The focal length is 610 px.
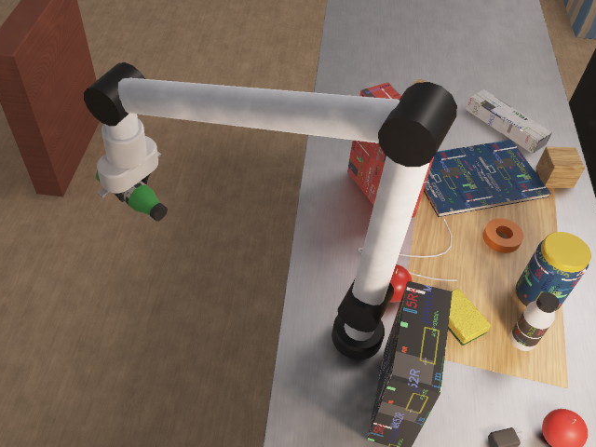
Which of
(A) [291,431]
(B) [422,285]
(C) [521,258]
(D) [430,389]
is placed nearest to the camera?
(D) [430,389]

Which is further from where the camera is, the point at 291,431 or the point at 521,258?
the point at 521,258

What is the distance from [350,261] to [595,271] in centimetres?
45.7

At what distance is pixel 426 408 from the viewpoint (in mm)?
807

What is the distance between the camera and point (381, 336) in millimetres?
1011

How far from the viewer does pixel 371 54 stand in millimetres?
1589

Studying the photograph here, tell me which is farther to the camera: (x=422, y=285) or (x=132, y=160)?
(x=132, y=160)

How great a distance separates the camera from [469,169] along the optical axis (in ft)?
4.30

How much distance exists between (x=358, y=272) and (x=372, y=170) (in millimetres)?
360

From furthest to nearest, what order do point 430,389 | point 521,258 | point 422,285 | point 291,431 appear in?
point 521,258 > point 291,431 > point 422,285 > point 430,389

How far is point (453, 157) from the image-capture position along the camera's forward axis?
4.372 ft

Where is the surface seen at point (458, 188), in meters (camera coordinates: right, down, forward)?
(0.330, -0.072, 1.273)

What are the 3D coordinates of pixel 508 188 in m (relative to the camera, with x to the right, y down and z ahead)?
(0.434, -0.072, 1.281)

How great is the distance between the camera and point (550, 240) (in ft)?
3.38

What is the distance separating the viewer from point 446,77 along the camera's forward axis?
1.54 meters

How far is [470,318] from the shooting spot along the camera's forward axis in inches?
41.43

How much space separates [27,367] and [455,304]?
1319mm

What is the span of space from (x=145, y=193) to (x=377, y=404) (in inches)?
20.38

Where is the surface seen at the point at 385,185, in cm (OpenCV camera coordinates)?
(10.4, -4.5, 73.8)

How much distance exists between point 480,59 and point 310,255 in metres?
0.80

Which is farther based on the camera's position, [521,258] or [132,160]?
[521,258]

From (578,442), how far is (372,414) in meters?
0.30

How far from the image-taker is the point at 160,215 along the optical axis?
3.448 ft
